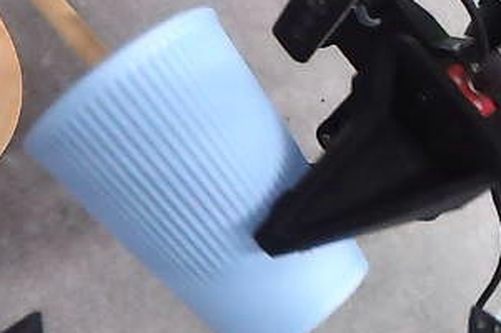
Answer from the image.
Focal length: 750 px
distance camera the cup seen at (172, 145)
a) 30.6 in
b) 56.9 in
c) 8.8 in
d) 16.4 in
c
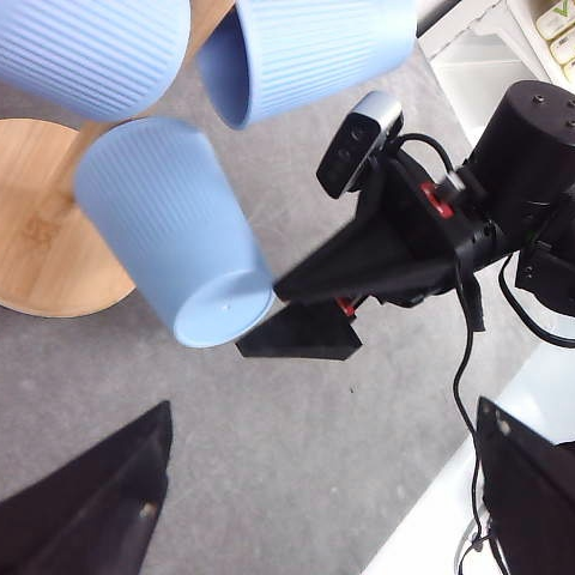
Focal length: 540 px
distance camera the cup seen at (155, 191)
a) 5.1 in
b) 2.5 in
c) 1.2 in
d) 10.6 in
d
